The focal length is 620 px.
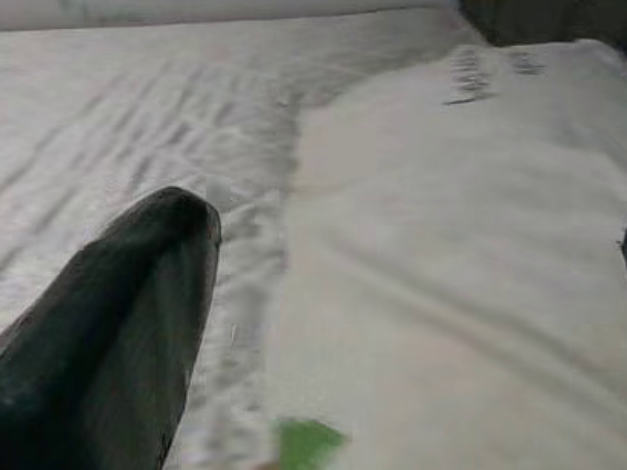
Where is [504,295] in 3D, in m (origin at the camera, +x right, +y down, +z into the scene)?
(0.078, 0.025, 0.250)

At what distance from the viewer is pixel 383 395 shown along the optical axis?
0.806 feet

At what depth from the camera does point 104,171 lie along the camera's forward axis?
755 mm

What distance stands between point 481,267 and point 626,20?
42.1 centimetres

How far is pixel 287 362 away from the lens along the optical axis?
30.2cm

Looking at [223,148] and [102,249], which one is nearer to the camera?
[102,249]

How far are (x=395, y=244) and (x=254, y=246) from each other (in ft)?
1.01

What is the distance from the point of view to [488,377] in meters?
0.23

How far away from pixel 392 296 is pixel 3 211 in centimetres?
54.7

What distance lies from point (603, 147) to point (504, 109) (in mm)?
83

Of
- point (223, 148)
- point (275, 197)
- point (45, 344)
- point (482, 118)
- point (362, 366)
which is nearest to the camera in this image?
point (45, 344)

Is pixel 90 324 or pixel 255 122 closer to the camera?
pixel 90 324

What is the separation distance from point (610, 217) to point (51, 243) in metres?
0.53

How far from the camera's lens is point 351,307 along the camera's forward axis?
0.962ft

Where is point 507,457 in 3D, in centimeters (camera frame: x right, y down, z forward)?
(6.3, 7.2, 20.2)

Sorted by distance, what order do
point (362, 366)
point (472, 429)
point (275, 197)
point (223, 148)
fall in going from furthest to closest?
point (223, 148) → point (275, 197) → point (362, 366) → point (472, 429)

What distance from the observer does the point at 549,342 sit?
0.736ft

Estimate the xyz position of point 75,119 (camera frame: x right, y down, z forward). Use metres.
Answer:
(-0.335, -0.165, 0.909)

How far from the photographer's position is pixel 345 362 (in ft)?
0.89

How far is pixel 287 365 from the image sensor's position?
0.30 meters

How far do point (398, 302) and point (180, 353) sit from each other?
0.643 feet

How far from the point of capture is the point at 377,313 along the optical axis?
0.914 feet
